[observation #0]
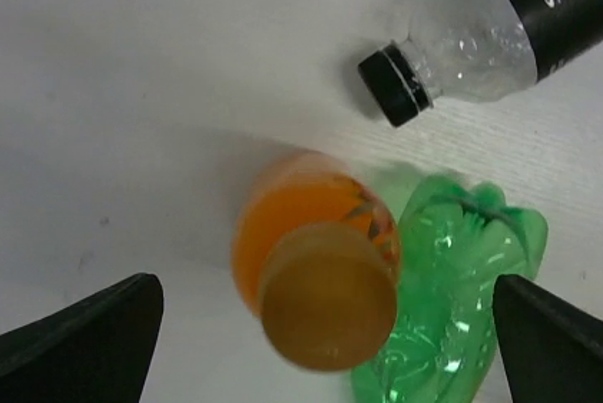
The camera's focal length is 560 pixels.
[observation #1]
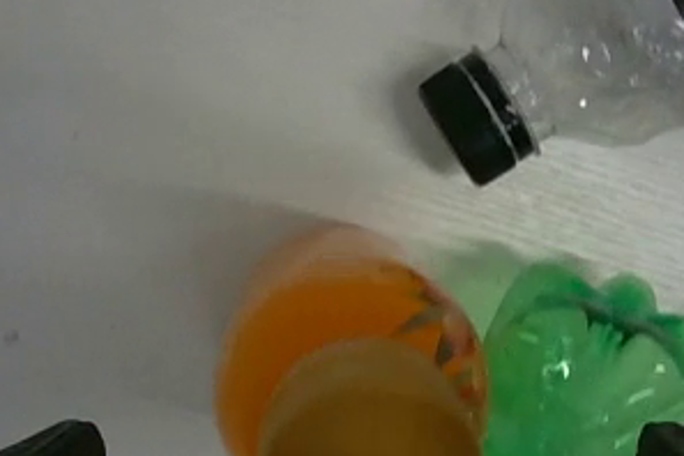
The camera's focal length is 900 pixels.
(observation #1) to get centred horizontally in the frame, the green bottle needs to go left.
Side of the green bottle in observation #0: right.
